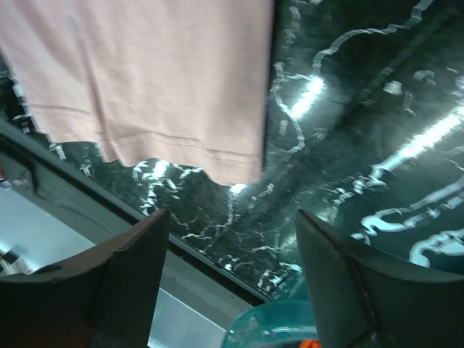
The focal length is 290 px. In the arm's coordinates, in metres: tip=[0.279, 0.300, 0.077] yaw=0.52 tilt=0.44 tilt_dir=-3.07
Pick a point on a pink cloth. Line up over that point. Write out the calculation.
Pink cloth: pixel (147, 79)
Spot straight below the gripper: (270, 147)
Error right in the image ~ -0.086 m
Error up in the image ~ 0.040 m
Image right, in the arm's axes = (cos(yaw), sin(yaw)) = (cos(0.52), sin(0.52)) = (0.868, 0.497)
Image up, in the arm's axes = (-sin(yaw), cos(yaw)) = (-0.497, 0.868)
Move = error right * image right + error up * image up = -0.086 * (0.868, 0.497) + 0.040 * (-0.497, 0.868) = (-0.095, -0.008) m
New position = tip + move = (0.279, 0.300) + (-0.095, -0.008) = (0.184, 0.292) m
Distance to move = sqrt((-0.095)**2 + (-0.008)**2) = 0.095 m
Lined up before the move (within 0.02 m)? 0.095 >= 0.02, so no
